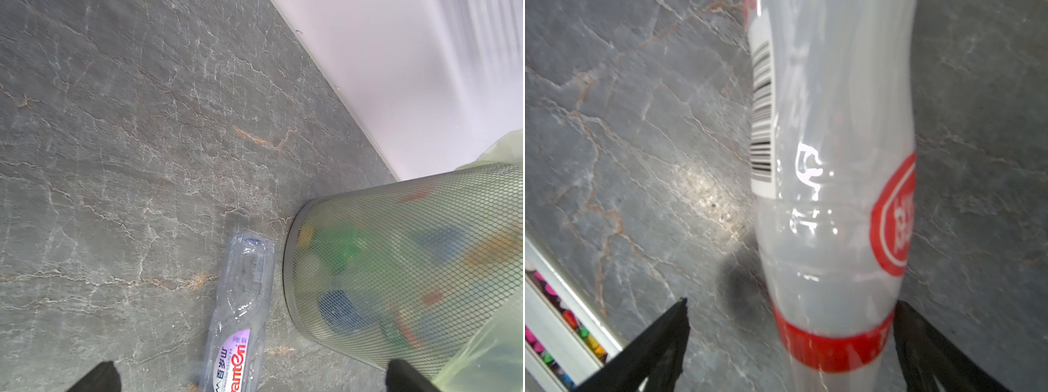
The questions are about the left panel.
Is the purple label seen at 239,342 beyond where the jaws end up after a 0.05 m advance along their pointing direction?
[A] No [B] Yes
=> B
